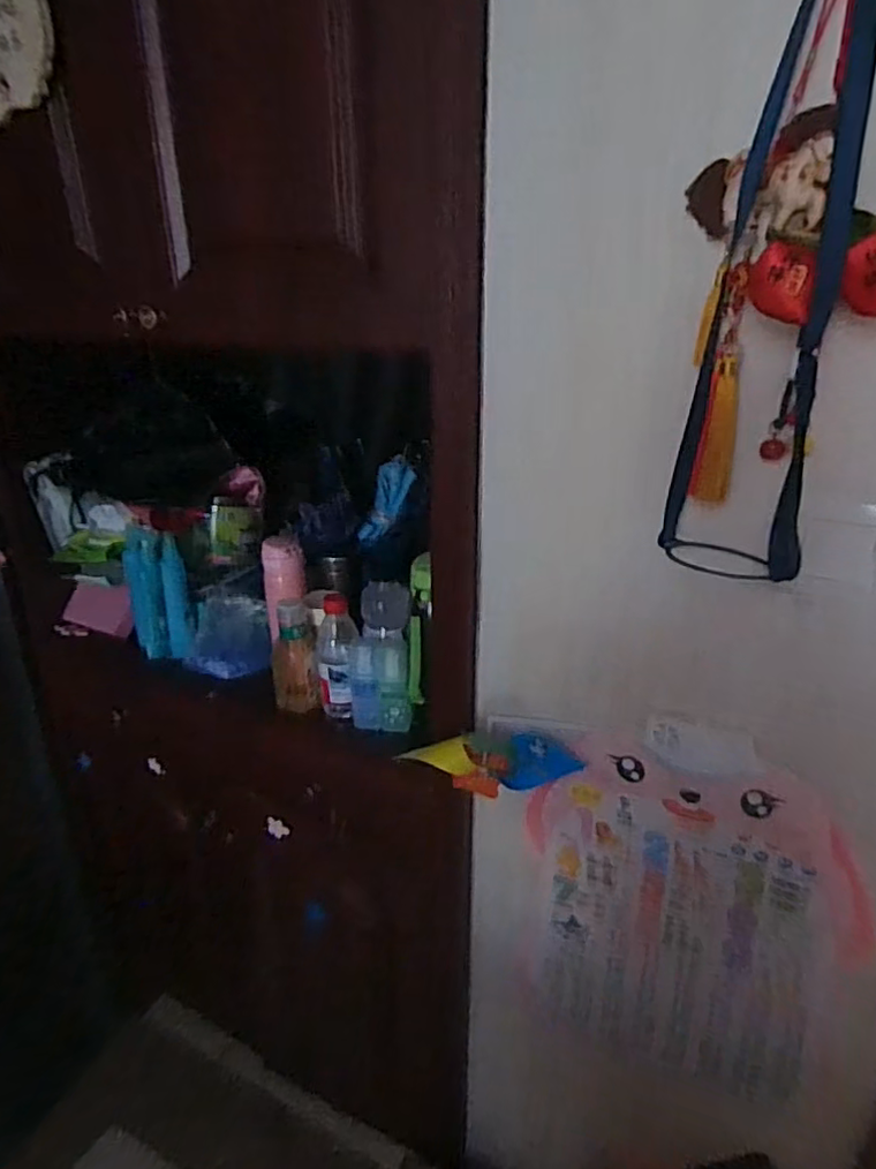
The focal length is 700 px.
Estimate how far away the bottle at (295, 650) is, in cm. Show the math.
Edges: (289, 600), (298, 714)
True span ≈ 16.3 cm
Apparent span = √((298 − 289)² + (714 − 600)²) = 114 px
Depth = focal length × true span / apparent span = 700 × 16.3 / 114 = 100.1 cm
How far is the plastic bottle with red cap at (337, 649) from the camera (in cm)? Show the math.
Edges: (341, 594), (330, 718)
True span ≈ 17.5 cm
Apparent span = √((341 − 330)² + (718 − 594)²) = 124 px
Depth = focal length × true span / apparent span = 700 × 17.5 / 124 = 98.8 cm
